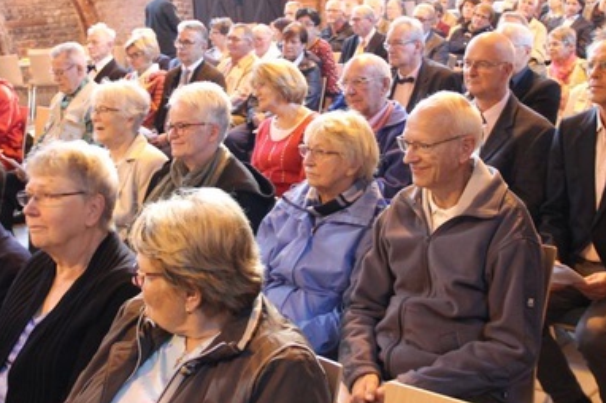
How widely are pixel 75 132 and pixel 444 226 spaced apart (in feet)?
12.0

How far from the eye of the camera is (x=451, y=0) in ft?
71.3

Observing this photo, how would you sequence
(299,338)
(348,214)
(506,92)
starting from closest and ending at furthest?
(299,338), (348,214), (506,92)

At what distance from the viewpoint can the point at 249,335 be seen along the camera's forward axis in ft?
6.79

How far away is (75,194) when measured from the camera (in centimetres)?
275

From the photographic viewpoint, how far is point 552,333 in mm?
3919

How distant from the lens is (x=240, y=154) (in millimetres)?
5570

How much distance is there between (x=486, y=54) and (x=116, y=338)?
2.53 metres

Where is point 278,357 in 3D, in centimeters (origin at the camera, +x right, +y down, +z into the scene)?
(-5, 34, 199)

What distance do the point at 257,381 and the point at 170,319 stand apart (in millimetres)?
294

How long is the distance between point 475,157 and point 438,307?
51 centimetres

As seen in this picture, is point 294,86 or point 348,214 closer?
point 348,214

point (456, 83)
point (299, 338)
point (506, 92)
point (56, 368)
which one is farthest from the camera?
point (456, 83)

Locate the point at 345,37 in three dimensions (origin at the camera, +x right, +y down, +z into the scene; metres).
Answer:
(0.50, -1.98, 10.97)

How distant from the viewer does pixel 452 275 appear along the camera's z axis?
2828 mm

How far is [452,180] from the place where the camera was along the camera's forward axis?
295 cm

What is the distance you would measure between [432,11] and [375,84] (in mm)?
6091

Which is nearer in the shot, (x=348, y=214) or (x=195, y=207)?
(x=195, y=207)

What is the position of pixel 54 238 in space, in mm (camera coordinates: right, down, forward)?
(-755, 114, 2705)

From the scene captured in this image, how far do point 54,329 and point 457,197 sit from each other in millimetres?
1325

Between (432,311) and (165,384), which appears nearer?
(165,384)

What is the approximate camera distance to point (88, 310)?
2.63 m

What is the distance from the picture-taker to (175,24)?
12.2m
